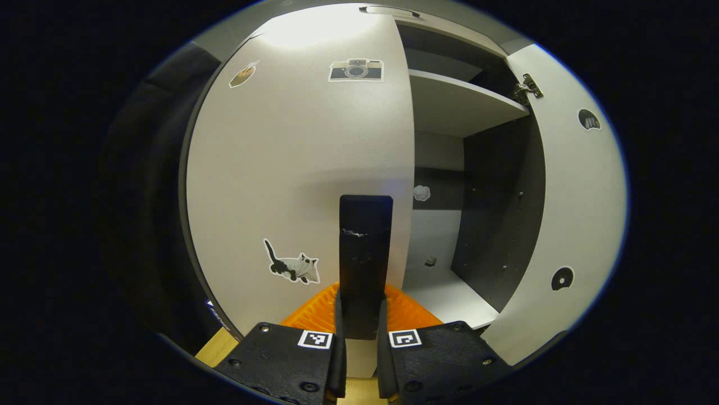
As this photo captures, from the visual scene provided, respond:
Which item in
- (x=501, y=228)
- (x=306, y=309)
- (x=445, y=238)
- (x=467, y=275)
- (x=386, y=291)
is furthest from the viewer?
(x=445, y=238)

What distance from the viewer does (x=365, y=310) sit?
0.362 ft

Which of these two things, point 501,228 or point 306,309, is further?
point 501,228

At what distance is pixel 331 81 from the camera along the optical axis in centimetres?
12.6

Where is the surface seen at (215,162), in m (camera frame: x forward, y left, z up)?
(0.135, 0.146, 0.050)

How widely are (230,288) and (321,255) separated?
143 millimetres

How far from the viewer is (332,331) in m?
0.07

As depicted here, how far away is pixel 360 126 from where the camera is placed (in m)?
0.13

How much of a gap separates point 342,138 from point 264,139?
0.230 ft

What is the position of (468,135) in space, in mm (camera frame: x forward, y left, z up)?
(380, -292, 211)

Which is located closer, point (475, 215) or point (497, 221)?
point (497, 221)

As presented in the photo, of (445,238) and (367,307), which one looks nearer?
(367,307)

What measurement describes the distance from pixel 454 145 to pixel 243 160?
48.4 centimetres

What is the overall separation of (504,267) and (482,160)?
0.28 metres

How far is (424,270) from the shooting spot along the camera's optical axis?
1.521 ft

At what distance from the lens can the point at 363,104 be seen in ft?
0.43

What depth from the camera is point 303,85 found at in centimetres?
12.7

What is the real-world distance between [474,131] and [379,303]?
458 mm

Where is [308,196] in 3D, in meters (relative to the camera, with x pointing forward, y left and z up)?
(0.141, 0.041, 0.008)

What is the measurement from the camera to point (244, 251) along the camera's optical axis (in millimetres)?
148

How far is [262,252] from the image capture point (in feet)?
0.49

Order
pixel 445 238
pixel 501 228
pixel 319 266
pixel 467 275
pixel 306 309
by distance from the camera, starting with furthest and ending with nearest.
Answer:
1. pixel 445 238
2. pixel 467 275
3. pixel 501 228
4. pixel 319 266
5. pixel 306 309

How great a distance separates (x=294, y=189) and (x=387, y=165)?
7.9 cm
